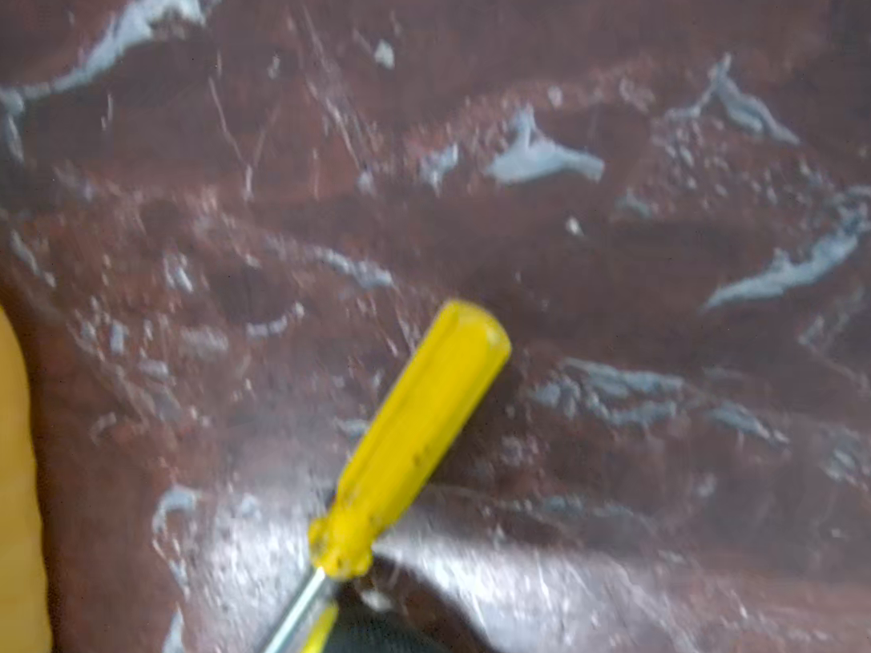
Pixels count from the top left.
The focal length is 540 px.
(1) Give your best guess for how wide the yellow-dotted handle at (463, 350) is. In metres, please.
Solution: 0.017 m
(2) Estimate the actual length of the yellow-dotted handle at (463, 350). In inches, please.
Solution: 2.7 in
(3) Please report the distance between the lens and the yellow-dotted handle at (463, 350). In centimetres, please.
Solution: 11.5 cm
